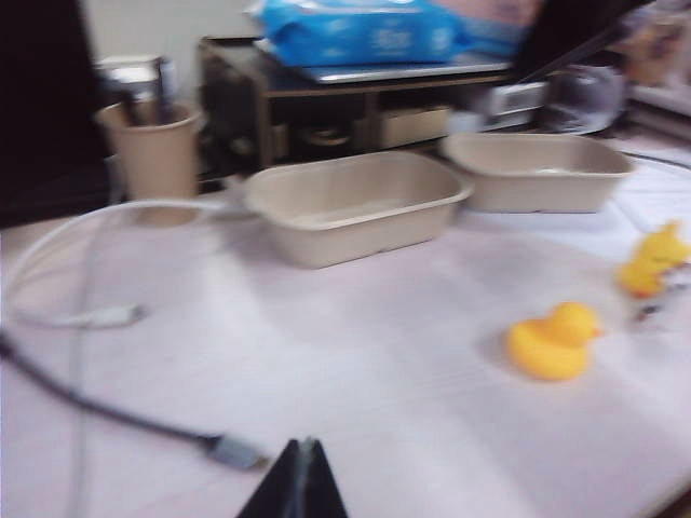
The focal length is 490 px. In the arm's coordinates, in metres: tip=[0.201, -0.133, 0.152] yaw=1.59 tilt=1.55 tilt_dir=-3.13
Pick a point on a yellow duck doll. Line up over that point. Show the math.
Yellow duck doll: pixel (661, 253)
Going straight down, the gripper lands: below the image
Error right in the image ≈ 0.234 m
Error up in the image ≈ 0.250 m
Image right, in the arm's axes = (cos(yaw), sin(yaw)) = (cos(1.59), sin(1.59)) = (-0.019, 1.000)
Image up, in the arm's axes = (-sin(yaw), cos(yaw)) = (-1.000, -0.019)
Move = error right · image right + error up · image up = 0.234 · (-0.019, 1.000) + 0.250 · (-1.000, -0.019) = (-0.254, 0.229) m
New position = tip + move = (0.201, -0.133) + (-0.254, 0.229) = (-0.053, 0.096) m
Length of the move = √((-0.254)² + 0.229²) = 0.342 m
Lined up before moving (within 0.02 m)? 0.342 ≥ 0.02, so no
